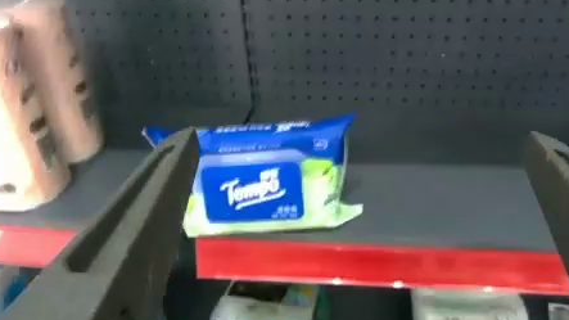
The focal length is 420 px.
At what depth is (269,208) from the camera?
1.333 feet

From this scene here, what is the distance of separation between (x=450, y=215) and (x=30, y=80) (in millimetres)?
436

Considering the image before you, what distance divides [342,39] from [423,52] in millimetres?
117

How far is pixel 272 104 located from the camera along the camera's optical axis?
66.5cm

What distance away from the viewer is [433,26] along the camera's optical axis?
1.877 ft

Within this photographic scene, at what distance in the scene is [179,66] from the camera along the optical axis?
26.15 inches

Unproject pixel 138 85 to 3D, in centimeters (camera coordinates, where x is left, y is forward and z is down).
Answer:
(22.4, 69.1, -11.6)

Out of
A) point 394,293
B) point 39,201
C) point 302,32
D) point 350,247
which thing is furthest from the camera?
point 394,293

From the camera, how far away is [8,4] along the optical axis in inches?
18.00

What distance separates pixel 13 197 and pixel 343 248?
0.335m

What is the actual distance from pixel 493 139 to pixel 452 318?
0.302 metres

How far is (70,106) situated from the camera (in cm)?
51.6

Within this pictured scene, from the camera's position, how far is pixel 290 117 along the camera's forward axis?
64.2cm

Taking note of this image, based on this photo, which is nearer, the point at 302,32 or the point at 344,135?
the point at 344,135

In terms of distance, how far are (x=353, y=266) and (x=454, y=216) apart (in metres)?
0.117

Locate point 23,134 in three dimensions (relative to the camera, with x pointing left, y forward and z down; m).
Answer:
(0.250, 0.442, -0.025)

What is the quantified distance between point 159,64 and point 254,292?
1.200ft

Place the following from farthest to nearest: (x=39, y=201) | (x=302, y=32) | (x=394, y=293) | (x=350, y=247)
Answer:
(x=394, y=293) → (x=302, y=32) → (x=39, y=201) → (x=350, y=247)

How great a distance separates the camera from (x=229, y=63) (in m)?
0.647

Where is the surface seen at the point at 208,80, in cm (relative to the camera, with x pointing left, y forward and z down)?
(11.3, 66.5, -12.1)

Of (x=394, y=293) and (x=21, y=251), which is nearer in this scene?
(x=21, y=251)

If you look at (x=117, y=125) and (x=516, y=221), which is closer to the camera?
(x=516, y=221)

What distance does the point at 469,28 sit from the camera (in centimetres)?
56.6
